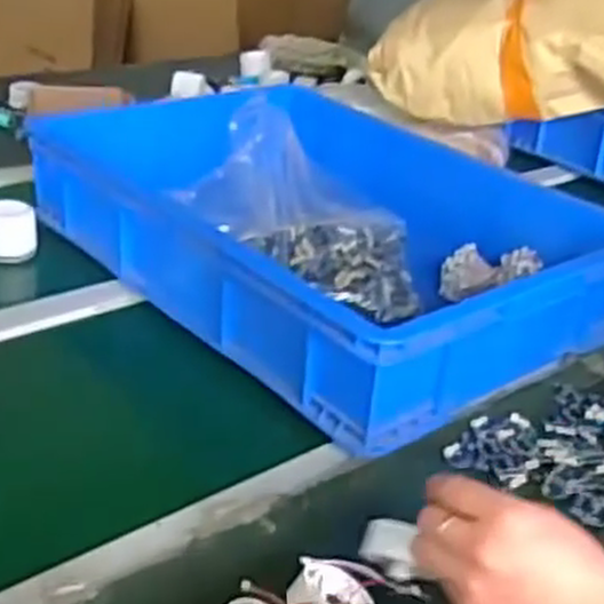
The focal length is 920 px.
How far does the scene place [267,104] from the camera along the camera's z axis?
106.9 centimetres

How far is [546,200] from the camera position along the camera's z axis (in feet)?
3.343

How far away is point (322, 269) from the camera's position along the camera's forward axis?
37.45 inches

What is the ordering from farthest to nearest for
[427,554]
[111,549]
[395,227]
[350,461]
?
[395,227] > [350,461] > [111,549] > [427,554]

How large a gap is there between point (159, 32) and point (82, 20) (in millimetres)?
291

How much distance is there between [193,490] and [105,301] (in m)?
0.273

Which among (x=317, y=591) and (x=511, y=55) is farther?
(x=511, y=55)

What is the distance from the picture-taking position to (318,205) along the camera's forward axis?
1.008 m

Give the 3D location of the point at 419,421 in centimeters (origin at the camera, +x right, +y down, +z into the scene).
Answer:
(10.0, 10.2, 78.1)

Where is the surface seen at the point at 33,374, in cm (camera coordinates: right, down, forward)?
(-24.8, 6.7, 85.3)

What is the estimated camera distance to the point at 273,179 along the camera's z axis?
1.015 metres

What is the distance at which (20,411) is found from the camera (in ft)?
2.638

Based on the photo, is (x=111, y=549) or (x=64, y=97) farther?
(x=64, y=97)

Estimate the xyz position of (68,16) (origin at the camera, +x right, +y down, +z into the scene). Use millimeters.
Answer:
(-691, -843, 2732)

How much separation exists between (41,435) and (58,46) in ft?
7.260

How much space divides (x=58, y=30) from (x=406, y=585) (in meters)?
2.483

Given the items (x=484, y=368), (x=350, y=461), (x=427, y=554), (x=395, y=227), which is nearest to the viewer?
(x=427, y=554)

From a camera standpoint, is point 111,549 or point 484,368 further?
point 484,368

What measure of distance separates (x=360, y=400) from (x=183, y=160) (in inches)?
17.16

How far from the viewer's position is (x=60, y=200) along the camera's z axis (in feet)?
3.462

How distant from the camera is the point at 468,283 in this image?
0.987 meters

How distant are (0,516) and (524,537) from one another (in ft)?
1.347

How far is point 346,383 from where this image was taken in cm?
74.0
